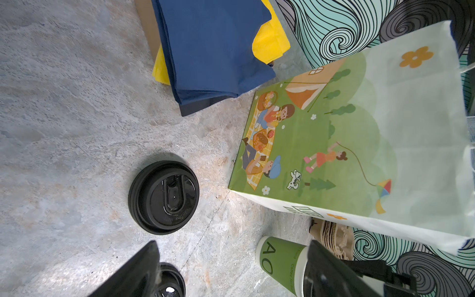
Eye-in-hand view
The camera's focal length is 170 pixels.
Tell me where the cup is, measured from the fingertips: x, y, z in m, camera axes x right, y down, z forward. Answer: (0.089, 0.129, 0.216)
Relative to the point where the closed fingertips meet, find the position of the black round plastic sip lid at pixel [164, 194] along the camera axes x right, y down, z forward. Give the answer in m. Answer: (-0.084, -0.004, 0.109)
